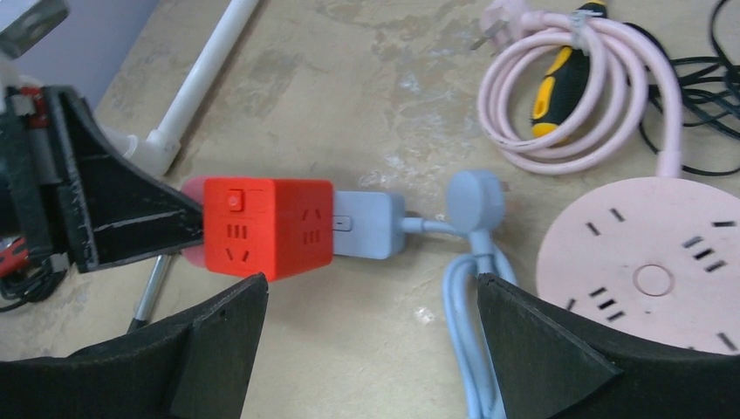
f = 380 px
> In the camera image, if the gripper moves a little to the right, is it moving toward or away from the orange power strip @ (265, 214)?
away from
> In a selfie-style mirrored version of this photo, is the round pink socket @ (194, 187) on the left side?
no
